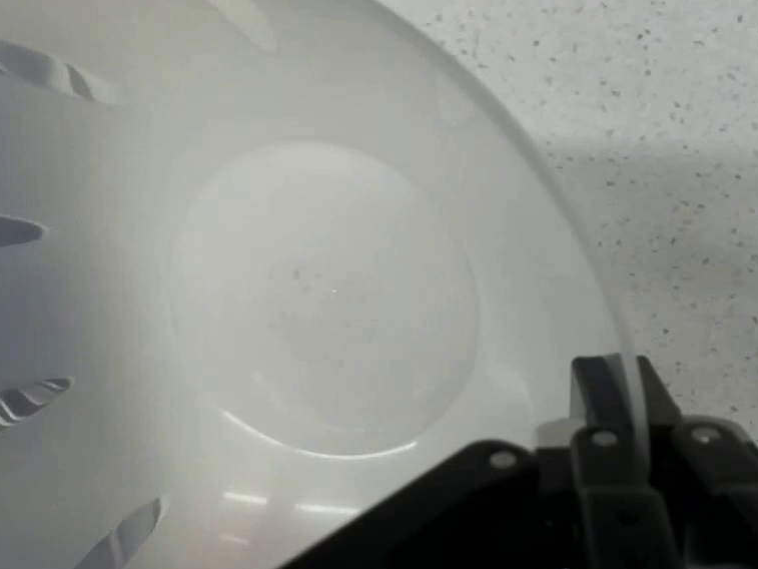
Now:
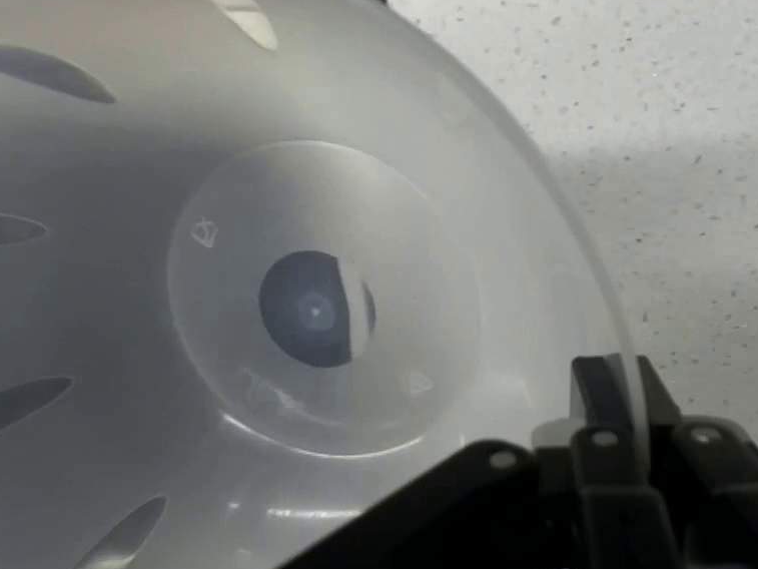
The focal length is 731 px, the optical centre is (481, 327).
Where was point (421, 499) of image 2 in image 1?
on the gripper
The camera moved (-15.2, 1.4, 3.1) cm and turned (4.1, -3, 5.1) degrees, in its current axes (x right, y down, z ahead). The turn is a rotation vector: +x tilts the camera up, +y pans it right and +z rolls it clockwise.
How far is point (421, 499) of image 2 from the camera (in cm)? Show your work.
Match in image 1: it moves with the camera, so can't triangulate
Depth: about 10.9 cm
